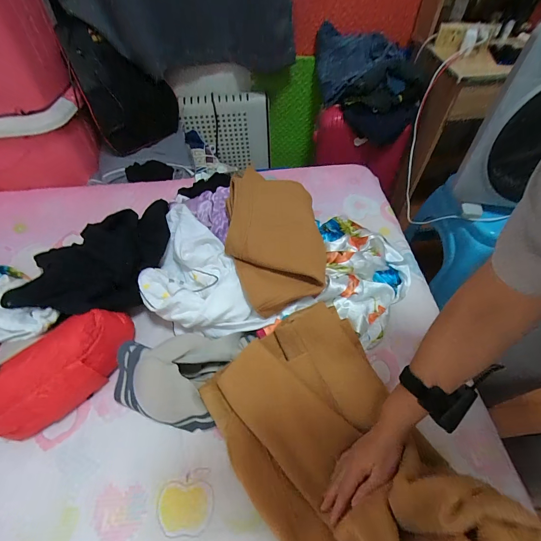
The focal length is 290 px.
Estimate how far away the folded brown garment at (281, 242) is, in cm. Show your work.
Edges: (247, 167), (285, 307)
True size ≈ 31.6 cm
Size in pixels = √((285 - 247)² + (307 - 167)²) = 145 px
Distance from the camera = focal length × true size / size in pixels = 290 × 31.6 / 145 = 63.2 cm
